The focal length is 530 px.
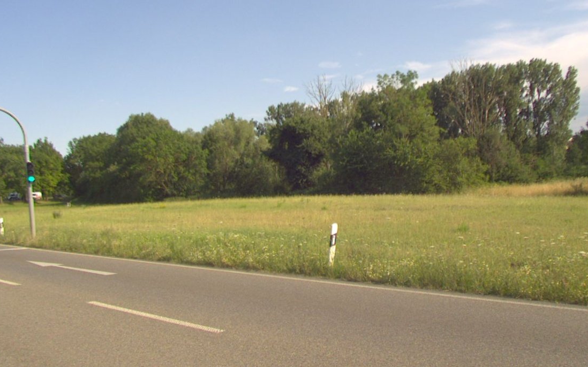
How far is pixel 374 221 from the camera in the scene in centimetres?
1764

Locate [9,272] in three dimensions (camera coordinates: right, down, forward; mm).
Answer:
(-6524, 1993, 12461)

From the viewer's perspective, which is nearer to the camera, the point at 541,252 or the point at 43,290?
the point at 43,290

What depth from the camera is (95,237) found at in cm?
1907

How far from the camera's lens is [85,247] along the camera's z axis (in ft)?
58.1

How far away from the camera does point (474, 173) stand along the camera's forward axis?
184 feet

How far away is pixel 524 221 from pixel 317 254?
7684 mm

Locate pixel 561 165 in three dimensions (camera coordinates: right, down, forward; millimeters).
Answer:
(38534, -2539, 75661)

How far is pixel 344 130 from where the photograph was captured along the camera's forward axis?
70.2 m

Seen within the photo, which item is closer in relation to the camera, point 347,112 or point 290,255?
point 290,255

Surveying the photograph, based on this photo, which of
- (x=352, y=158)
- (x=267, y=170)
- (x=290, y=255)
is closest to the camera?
(x=290, y=255)

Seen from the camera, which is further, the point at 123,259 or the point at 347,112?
the point at 347,112

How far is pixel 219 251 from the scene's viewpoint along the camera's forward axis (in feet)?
42.5

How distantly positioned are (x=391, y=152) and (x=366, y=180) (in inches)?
320

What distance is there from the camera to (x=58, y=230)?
23.8 metres

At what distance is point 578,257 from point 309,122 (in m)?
69.7

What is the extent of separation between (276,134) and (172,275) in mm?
67222

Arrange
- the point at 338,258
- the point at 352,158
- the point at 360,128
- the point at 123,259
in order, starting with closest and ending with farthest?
the point at 338,258
the point at 123,259
the point at 352,158
the point at 360,128

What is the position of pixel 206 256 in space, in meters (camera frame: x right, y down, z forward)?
(-2.11, 1.74, 13.12)

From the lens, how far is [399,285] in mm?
9026

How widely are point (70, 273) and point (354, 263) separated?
628cm

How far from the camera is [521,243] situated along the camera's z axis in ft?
36.4

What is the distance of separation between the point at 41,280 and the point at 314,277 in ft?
17.7
